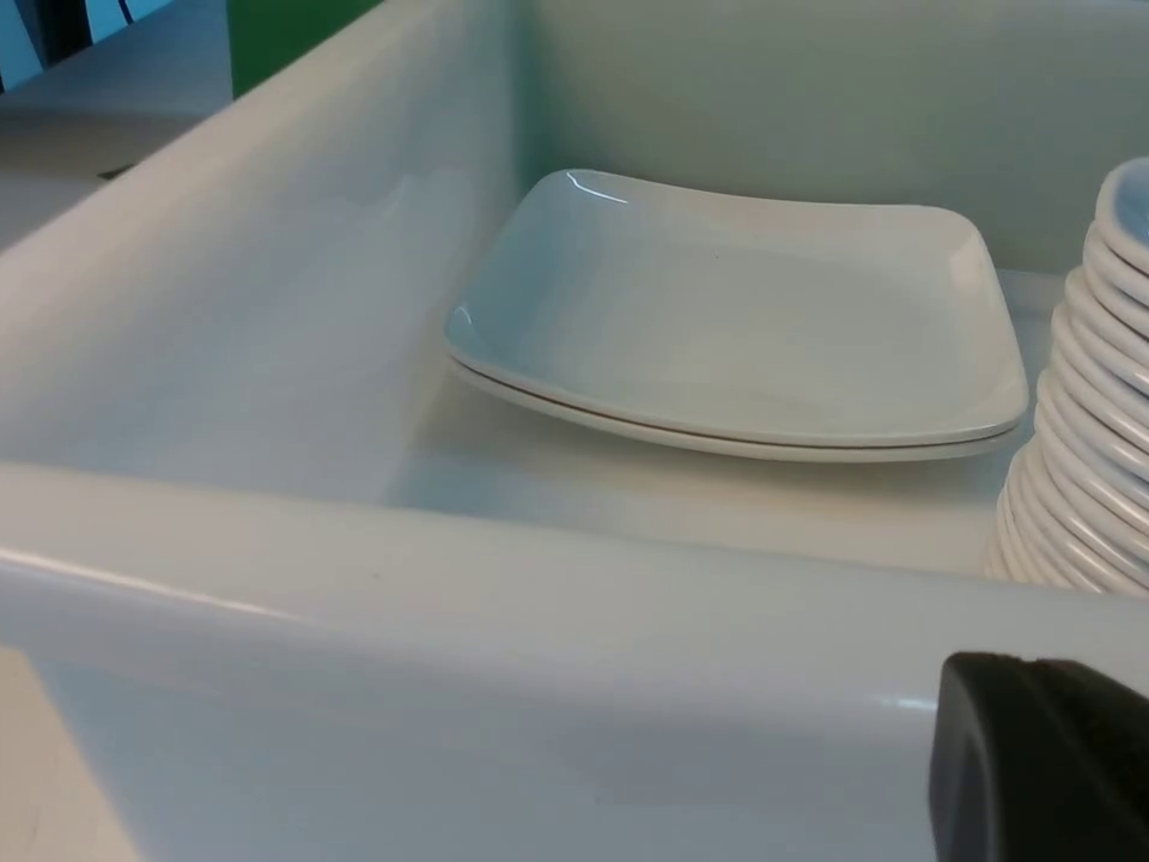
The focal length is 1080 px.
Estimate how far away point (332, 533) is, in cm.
15.7
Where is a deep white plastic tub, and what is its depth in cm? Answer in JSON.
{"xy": [430, 626], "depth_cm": 14.2}
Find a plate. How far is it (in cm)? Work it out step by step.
Pixel: (695, 313)
Endpoints: (469, 285), (1016, 343)
Apparent size = sqrt((1016 - 469)^2 + (343 - 285)^2) = 550 px
Physical size ≈ 22.8 cm
Distance = focal length * physical size / apparent size = 1080 * 22.8 / 550 = 44.8 cm
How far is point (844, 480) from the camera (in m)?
0.401
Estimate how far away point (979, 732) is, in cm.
9.6
